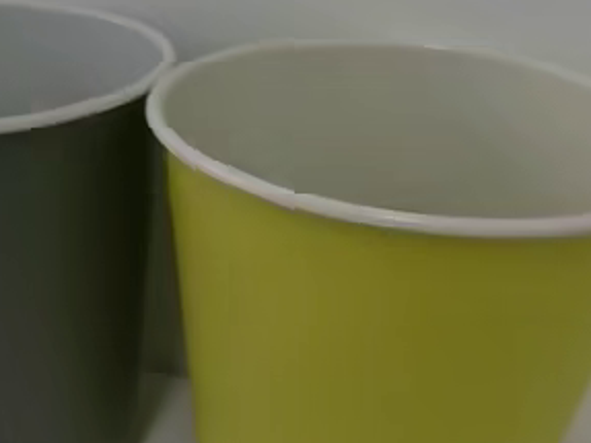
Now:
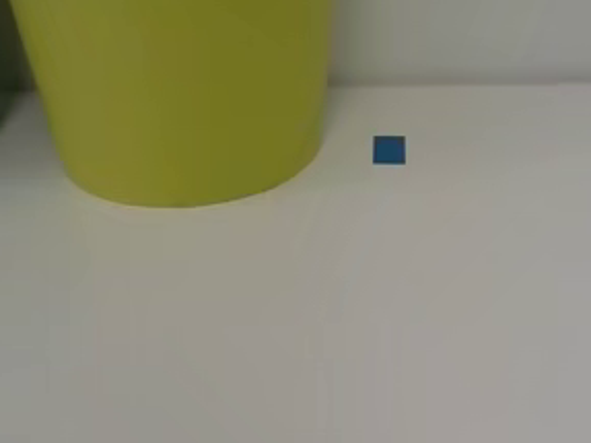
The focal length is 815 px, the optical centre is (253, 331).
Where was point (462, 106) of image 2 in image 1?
out of view
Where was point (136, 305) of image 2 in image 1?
out of view
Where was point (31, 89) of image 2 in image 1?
[187, 374]
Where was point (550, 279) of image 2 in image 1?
out of view
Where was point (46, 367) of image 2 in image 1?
out of view
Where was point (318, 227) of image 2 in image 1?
out of view
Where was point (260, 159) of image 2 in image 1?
out of view
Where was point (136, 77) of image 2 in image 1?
out of view
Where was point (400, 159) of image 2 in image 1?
out of view
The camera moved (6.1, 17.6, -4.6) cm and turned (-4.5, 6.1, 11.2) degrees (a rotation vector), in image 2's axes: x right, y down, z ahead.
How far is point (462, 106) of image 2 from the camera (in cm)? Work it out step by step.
Match in image 1: out of view, so can't triangulate
Depth by eye ≈ 52.8 cm
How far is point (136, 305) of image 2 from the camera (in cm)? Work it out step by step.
Match in image 1: out of view, so can't triangulate
Depth by eye ≈ 36.5 cm
